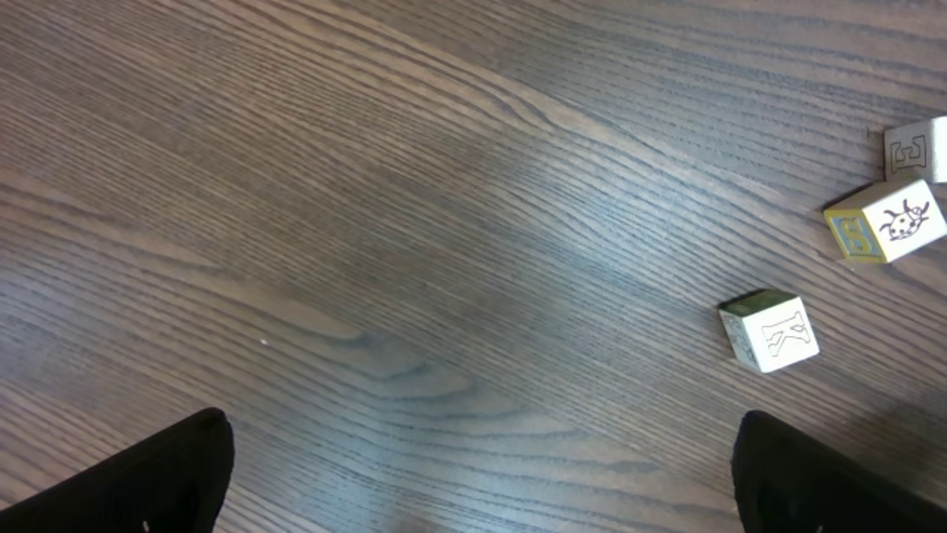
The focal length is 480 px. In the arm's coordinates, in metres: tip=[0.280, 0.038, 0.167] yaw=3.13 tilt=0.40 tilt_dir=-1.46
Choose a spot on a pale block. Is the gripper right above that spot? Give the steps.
Pale block: at (915, 141)
Where the gripper would land: (489, 309)
Gap right in the image ≈ 0.206 m
Gap up in the image ≈ 0.089 m
Image right, in the arm's axes = (cos(yaw), sin(yaw)) = (cos(3.13), sin(3.13)) = (-1.000, 0.012)
Image up, in the arm's axes = (-sin(yaw), cos(yaw)) = (-0.012, -1.000)
Move = gap right * image right + gap up * image up = 0.206 * (-1.000, 0.012) + 0.089 * (-0.012, -1.000) = (-0.207, -0.087) m
Target = tip + move = (0.280, 0.038) + (-0.207, -0.087) = (0.073, -0.049) m
Length of the move = sqrt((-0.207)^2 + (-0.087)^2) = 0.225 m
Lined up (within 0.02 m)? 0.225 >= 0.02, so no
